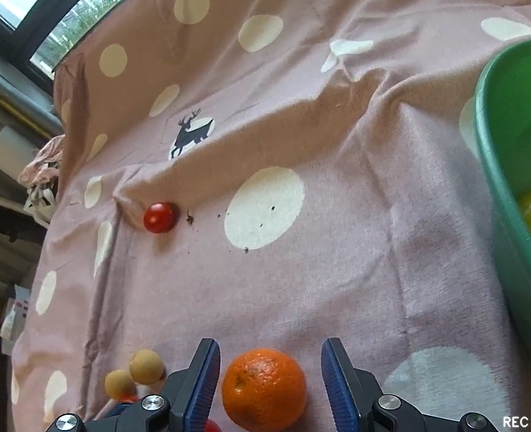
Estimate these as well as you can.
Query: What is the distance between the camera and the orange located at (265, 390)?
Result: The depth is 11.1 cm.
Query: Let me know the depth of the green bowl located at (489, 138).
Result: 7.7 cm or so.
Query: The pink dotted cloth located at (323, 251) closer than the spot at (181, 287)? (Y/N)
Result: Y.
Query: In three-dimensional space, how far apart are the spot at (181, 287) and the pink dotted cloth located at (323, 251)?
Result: I'd say 11.6 cm.
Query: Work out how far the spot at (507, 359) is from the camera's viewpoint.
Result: Roughly 7.2 cm from the viewpoint.
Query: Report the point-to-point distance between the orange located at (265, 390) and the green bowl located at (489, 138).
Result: ~12.9 cm
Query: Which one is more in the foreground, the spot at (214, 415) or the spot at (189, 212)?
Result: The spot at (214, 415) sits closer.
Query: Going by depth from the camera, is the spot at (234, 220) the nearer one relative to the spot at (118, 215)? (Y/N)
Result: Y.
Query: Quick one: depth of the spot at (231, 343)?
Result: I'd say 17.4 cm.
